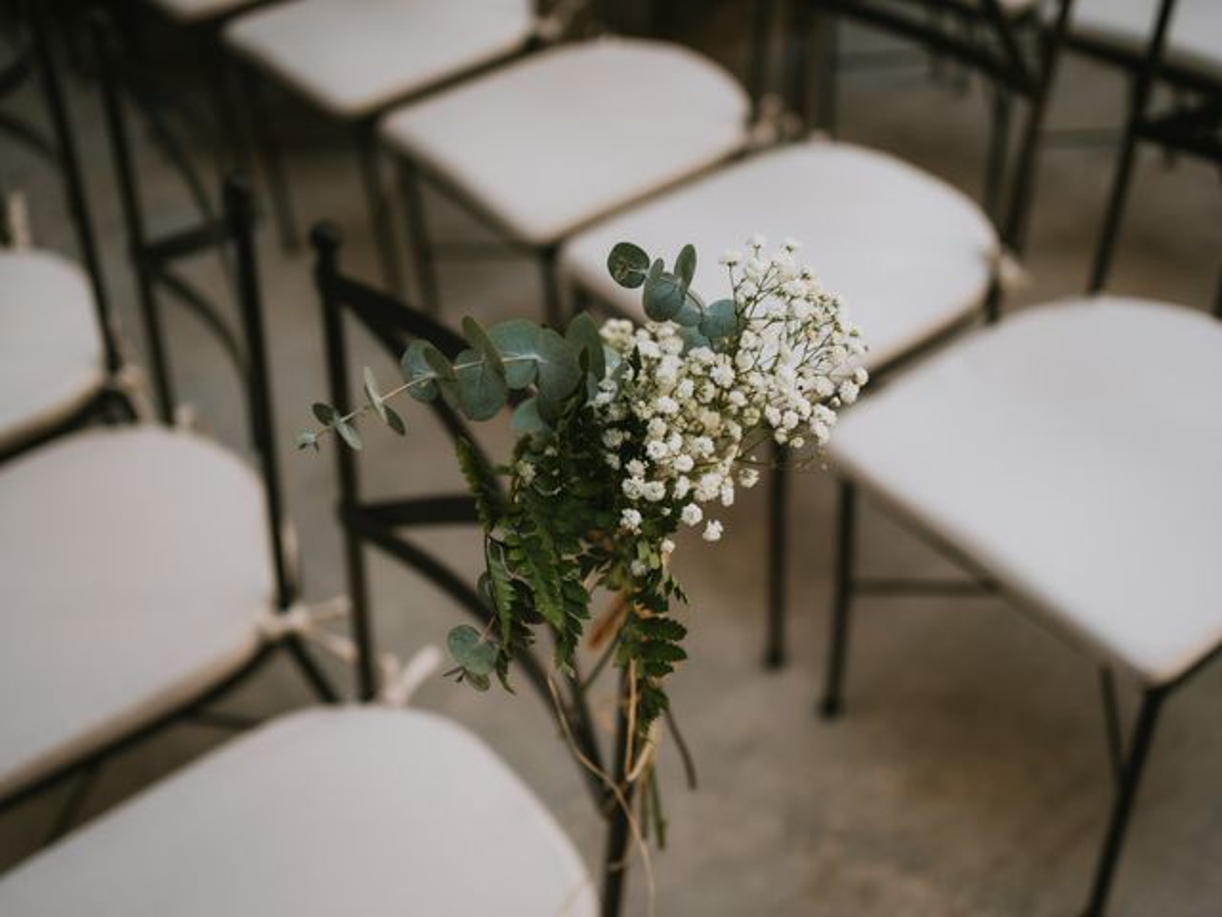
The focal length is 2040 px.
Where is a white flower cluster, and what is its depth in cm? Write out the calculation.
Pixel: (724, 394)
Endpoints: (621, 516), (831, 295)
Size in the image = √((831 - 621)² + (516 - 295)²) = 305 px
Real size ≈ 17.3 cm
Distance from the camera = focal length × real size / size in the image = 2040 × 17.3 / 305 = 115.7 cm
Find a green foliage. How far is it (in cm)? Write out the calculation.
Pixel: (556, 484)
Endpoints: (613, 249), (659, 828)
Size in the image = √((659 - 613)² + (828 - 249)²) = 581 px
Real size ≈ 32.9 cm
Distance from the camera = focal length × real size / size in the image = 2040 × 32.9 / 581 = 115.5 cm
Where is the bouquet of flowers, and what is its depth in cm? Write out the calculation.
Pixel: (629, 451)
Endpoints: (449, 646), (797, 245)
Size in the image = √((797 - 449)² + (646 - 245)²) = 531 px
Real size ≈ 30.1 cm
Distance from the camera = focal length × real size / size in the image = 2040 × 30.1 / 531 = 115.6 cm
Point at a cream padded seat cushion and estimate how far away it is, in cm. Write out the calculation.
Pixel: (837, 228)
Endpoints: (577, 235), (997, 247)
Size in the image = √((997 - 577)² + (247 - 235)²) = 420 px
Real size ≈ 40.3 cm
Distance from the camera = focal length × real size / size in the image = 2040 × 40.3 / 420 = 195.7 cm
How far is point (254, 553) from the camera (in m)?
1.70
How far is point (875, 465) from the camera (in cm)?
174.3
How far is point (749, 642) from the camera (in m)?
2.11
